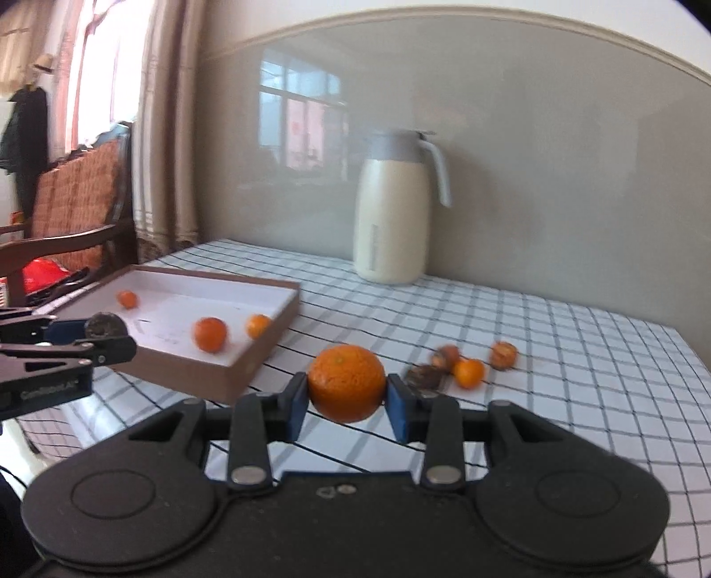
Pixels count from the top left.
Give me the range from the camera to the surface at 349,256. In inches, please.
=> 28.4 in or so.
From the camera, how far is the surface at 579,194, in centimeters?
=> Maybe 46.7 cm.
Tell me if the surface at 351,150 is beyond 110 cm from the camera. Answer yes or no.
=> no
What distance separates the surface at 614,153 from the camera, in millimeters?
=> Looks like 404 mm.
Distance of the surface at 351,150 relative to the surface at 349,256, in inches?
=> roughly 9.1 in
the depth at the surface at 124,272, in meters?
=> I'd say 0.483 m.
